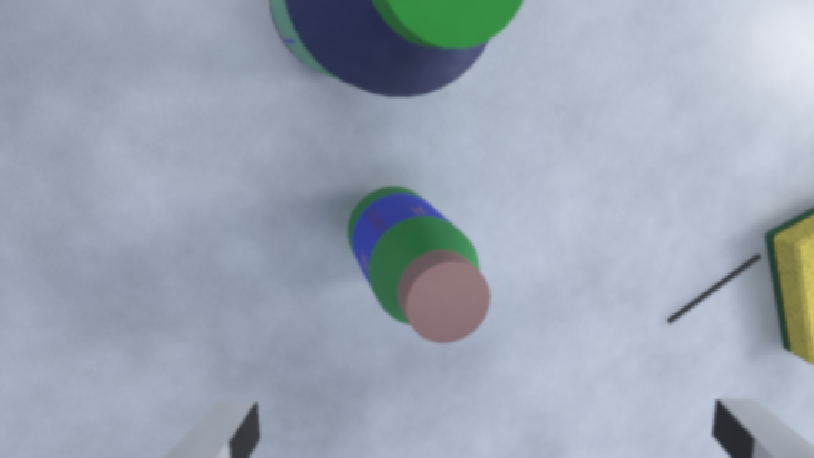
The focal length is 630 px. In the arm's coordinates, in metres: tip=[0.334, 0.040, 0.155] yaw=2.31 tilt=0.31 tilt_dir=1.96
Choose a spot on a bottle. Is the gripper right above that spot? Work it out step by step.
Bottle: at (418, 265)
Going straight down, the gripper lands at: (418, 310)
Offset right in the image ≈ 0.002 m
Offset up in the image ≈ 0.014 m
Image right, in the arm's axes = (cos(yaw), sin(yaw)) = (cos(2.31), sin(2.31)) = (-0.674, 0.739)
Image up, in the arm's axes = (-sin(yaw), cos(yaw)) = (-0.739, -0.674)
Move = offset right × image right + offset up × image up = 0.002 × (-0.674, 0.739) + 0.014 × (-0.739, -0.674) = (-0.012, -0.008) m
Target = tip + move = (0.334, 0.040) + (-0.012, -0.008) = (0.322, 0.032) m
Distance to move = √((-0.012)² + (-0.008)²) = 0.014 m
Lined up (within 0.02 m)? 0.014 < 0.02, so yes
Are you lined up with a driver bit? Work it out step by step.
Driver bit: at (714, 288)
Going straight down, the gripper lands at: (418, 310)
Offset right in the image ≈ 0.198 m
Offset up in the image ≈ -0.048 m (as if seen from straight overhead; perspective puts the point's pixel above the landing spot)
Image right, in the arm's axes = (cos(yaw), sin(yaw)) = (cos(2.31), sin(2.31)) = (-0.674, 0.739)
Image up, in the arm's axes = (-sin(yaw), cos(yaw)) = (-0.739, -0.674)
Move = offset right × image right + offset up × image up = 0.198 × (-0.674, 0.739) + (-0.048) × (-0.739, -0.674) = (-0.098, 0.179) m
Target = tip + move = (0.334, 0.040) + (-0.098, 0.179) = (0.236, 0.219) m
Distance to move = √((-0.098)² + 0.179²) = 0.204 m
Lined up (within 0.02 m)? 0.204 ≥ 0.02, so no
